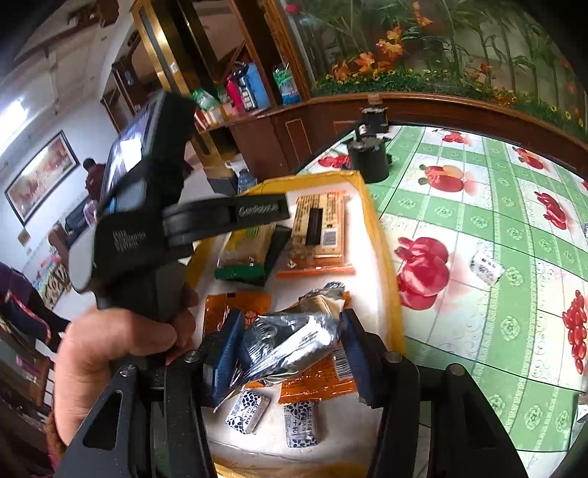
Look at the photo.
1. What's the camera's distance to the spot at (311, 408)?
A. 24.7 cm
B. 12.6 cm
B
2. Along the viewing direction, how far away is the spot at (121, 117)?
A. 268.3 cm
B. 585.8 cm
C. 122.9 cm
A
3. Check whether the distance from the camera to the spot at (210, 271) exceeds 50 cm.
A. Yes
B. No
B
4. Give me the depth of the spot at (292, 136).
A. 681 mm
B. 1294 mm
B
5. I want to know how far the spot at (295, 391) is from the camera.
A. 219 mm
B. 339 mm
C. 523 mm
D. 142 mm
D
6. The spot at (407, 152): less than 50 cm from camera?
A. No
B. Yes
B
